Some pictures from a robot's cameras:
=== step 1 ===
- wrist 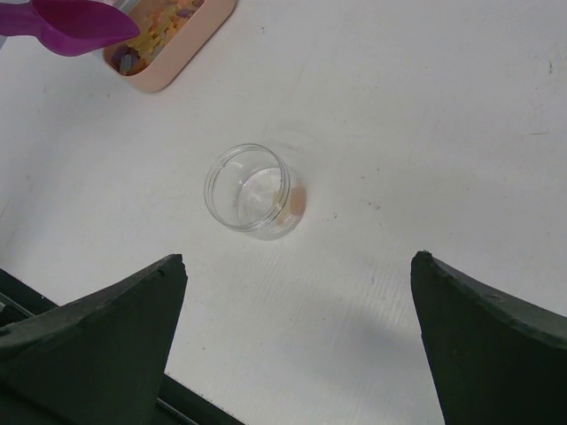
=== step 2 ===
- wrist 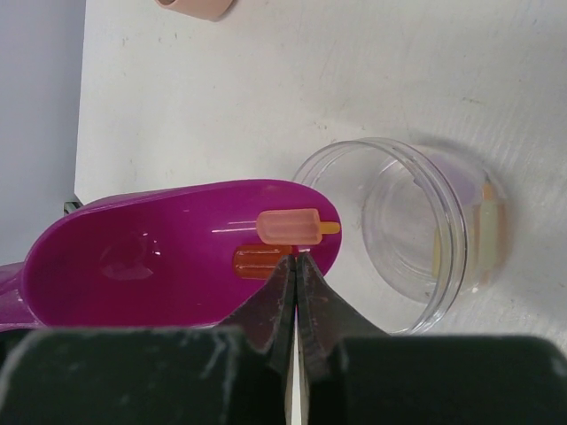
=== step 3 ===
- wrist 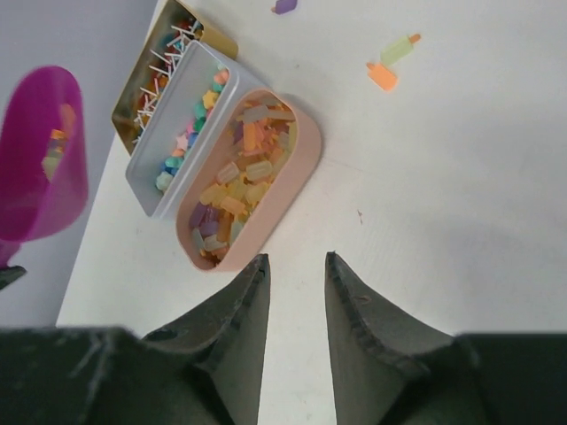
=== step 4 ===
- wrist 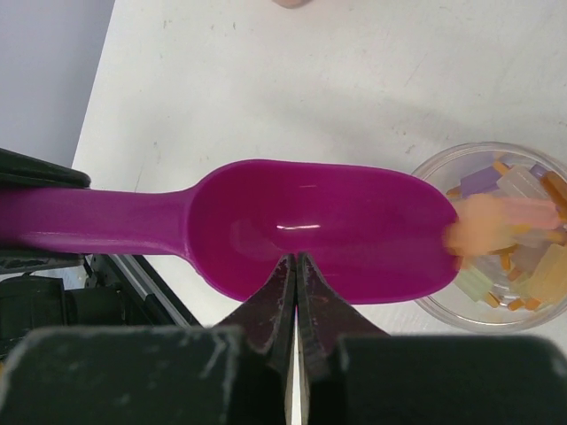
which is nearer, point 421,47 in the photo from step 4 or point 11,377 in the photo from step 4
point 11,377 in the photo from step 4
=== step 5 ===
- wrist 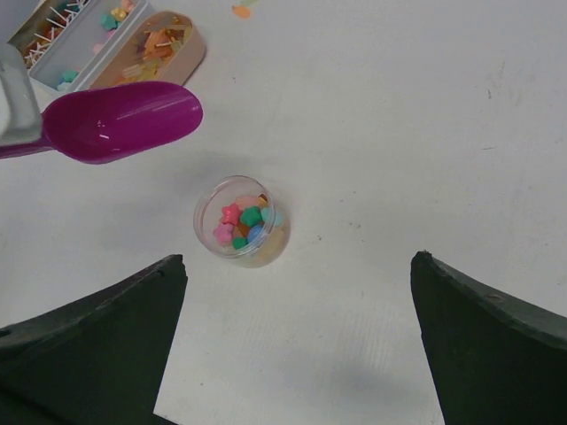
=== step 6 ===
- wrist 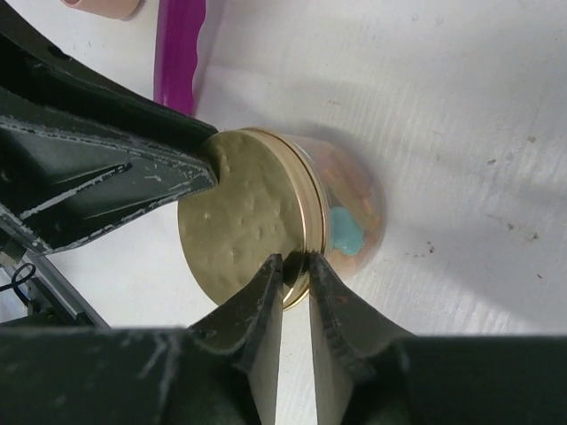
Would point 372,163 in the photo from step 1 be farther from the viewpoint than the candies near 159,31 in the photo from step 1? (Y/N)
N
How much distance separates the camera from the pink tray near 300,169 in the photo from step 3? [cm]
34.9 centimeters
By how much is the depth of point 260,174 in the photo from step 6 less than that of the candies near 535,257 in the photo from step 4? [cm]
2.9 centimeters
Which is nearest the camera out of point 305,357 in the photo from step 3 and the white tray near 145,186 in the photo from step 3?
point 305,357 in the photo from step 3
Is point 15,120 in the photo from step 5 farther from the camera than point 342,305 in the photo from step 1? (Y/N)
N
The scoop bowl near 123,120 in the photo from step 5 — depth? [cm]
33.2 centimeters
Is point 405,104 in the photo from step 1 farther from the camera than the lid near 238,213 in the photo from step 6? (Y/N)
Y
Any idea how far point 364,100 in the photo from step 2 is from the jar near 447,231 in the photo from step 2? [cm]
8.8 centimeters
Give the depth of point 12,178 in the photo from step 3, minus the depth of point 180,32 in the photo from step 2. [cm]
-13.1 centimeters
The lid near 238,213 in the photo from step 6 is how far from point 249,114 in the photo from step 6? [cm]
10.6 centimeters
